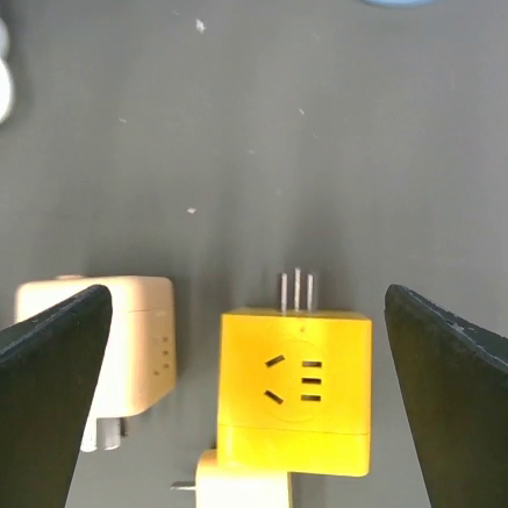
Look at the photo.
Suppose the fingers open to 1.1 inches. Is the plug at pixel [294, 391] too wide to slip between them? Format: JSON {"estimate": true}
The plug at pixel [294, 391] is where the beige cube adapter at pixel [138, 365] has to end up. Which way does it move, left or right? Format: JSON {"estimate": "right"}
